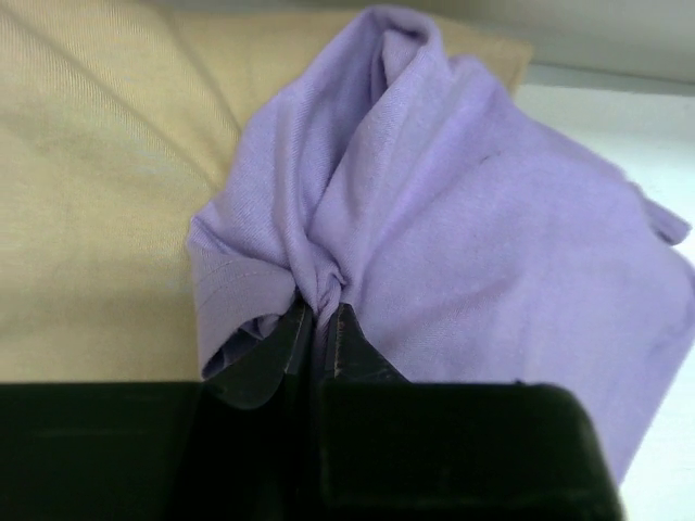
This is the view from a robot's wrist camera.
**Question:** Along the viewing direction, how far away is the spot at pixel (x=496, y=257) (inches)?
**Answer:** ~6.8 in

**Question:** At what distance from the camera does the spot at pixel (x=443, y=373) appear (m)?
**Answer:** ~0.161 m

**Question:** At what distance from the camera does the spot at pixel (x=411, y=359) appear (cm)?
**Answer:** ~15.7 cm

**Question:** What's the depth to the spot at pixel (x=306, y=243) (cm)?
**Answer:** ~14.3 cm

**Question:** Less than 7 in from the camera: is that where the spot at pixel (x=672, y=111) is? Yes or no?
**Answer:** no

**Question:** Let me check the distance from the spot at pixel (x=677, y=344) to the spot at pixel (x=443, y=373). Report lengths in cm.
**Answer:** ~14.2 cm

